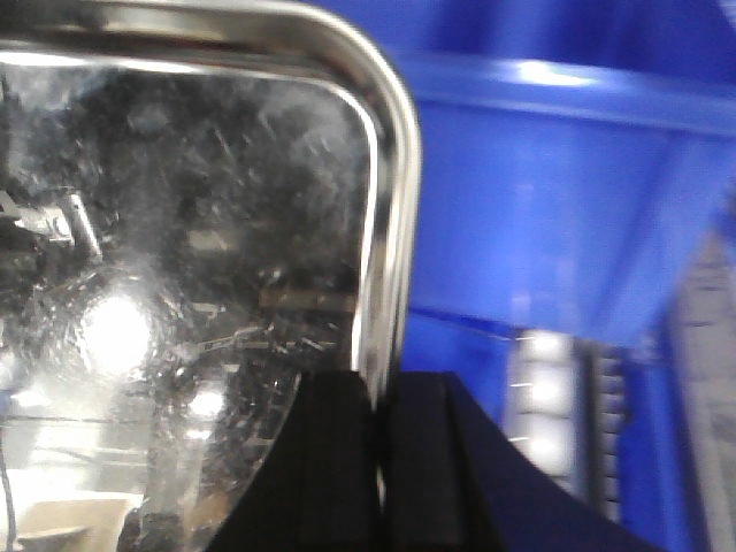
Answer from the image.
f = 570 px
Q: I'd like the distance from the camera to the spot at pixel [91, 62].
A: Somewhere near 133 mm.
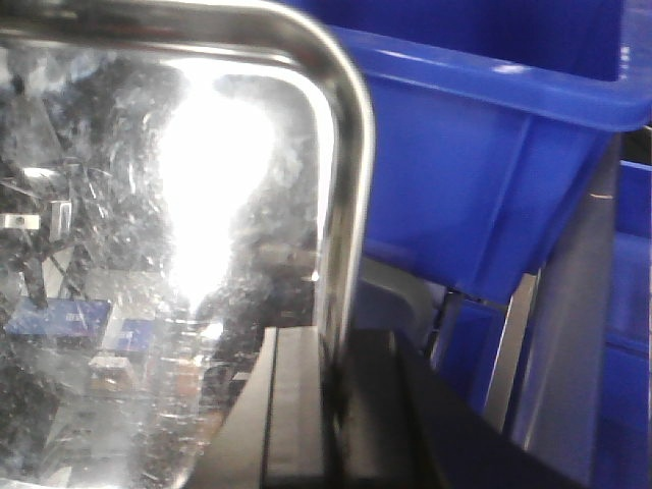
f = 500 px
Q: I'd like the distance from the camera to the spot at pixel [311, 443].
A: Somewhere near 81 mm.
